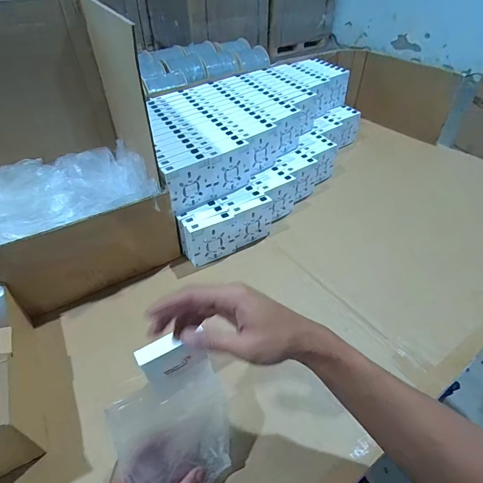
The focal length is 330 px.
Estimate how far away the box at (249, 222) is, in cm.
63.9
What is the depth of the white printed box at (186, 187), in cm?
58.5
